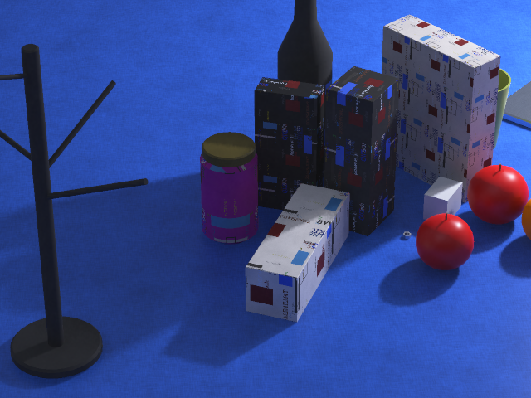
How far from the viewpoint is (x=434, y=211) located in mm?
2324

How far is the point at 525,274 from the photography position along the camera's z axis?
222.9cm

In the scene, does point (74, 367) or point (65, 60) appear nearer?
point (74, 367)

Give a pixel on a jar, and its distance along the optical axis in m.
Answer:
[229,187], 2.234 m

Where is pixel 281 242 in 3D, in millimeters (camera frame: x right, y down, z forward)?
(21, 55, 2170)

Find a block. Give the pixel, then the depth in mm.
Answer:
(442, 197), 2311 mm

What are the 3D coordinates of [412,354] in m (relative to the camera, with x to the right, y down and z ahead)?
(0.180, 0.190, 2.086)

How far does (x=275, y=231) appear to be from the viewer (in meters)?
2.191

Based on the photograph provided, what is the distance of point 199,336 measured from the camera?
211.9cm

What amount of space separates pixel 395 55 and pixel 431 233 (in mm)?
296

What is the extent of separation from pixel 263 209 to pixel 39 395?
0.484 metres

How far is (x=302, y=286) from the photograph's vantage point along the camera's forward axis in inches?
84.01

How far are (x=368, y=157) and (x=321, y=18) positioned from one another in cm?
66.6

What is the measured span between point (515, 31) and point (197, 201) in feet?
2.368

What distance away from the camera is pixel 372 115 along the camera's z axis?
2.203 meters

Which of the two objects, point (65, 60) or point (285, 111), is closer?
point (285, 111)

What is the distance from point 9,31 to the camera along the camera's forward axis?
2.821 metres

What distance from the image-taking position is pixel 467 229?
2.211 m
